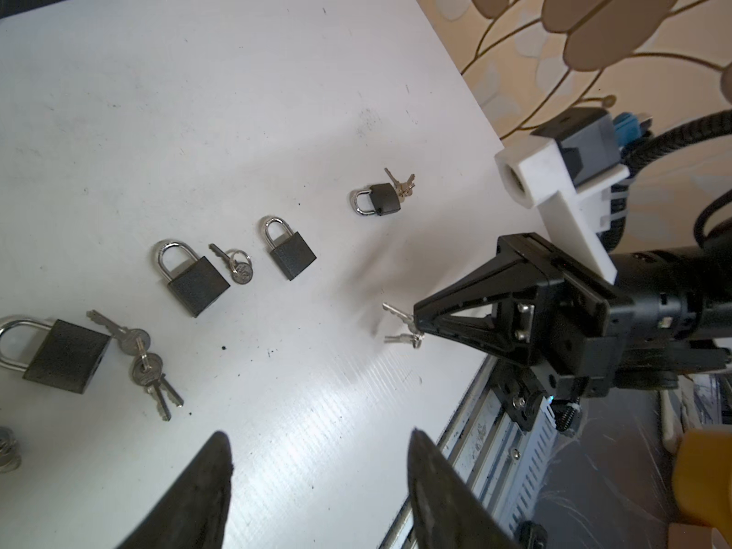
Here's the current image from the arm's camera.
**Question:** Seen through the back of a slide of this image, which side holds the dark lock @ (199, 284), right or left? Format: JSON
**Answer:** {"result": "right"}

**Question:** Would panning the wrist camera slightly right bring the dark lock nearer the image centre? Format: JSON
**Answer:** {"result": "no"}

